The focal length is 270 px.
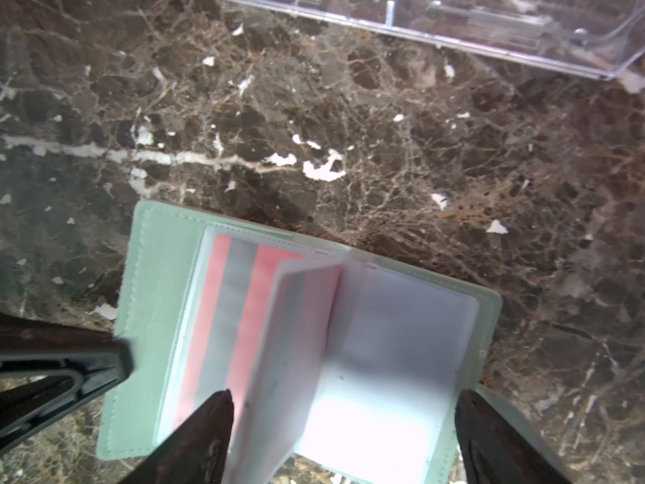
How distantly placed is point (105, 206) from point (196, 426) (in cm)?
13.8

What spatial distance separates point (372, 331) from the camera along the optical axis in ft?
0.412

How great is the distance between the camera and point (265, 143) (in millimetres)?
141

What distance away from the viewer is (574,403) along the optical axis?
0.372ft

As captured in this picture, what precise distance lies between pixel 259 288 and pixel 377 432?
86 mm

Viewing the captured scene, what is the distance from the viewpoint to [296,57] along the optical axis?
137 mm

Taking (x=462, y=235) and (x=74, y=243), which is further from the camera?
(x=74, y=243)

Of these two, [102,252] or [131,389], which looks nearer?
[131,389]

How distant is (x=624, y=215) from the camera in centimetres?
10.8

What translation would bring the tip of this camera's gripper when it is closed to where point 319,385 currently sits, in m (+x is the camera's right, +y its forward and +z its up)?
(-0.007, 0.039, -0.012)

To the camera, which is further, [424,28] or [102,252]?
[102,252]

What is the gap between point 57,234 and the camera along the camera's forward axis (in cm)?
16.8

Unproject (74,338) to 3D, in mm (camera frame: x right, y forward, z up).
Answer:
(-89, 104, -33)

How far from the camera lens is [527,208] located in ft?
0.381

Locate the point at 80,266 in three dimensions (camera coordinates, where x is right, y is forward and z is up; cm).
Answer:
(-13.7, 16.5, -1.3)

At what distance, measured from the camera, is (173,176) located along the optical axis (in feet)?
0.498

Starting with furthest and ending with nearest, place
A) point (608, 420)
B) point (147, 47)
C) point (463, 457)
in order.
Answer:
point (147, 47)
point (608, 420)
point (463, 457)

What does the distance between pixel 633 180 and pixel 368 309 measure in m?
0.125

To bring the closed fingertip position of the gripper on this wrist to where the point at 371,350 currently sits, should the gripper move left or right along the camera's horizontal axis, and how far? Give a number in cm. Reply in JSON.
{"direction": "right", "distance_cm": 1.8}

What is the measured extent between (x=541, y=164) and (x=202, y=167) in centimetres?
16.3

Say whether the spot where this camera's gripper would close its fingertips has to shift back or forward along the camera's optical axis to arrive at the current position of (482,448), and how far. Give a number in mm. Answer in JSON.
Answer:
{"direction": "back", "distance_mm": 21}

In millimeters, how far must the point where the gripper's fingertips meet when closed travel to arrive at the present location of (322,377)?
40

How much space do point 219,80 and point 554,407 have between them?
0.719 ft

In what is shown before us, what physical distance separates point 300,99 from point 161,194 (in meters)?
0.088

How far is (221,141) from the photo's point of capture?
0.478 feet

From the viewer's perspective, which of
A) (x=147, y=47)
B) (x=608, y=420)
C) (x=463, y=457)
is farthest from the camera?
(x=147, y=47)

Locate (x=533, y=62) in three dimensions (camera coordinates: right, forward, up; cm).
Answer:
(9.3, 11.5, 7.4)
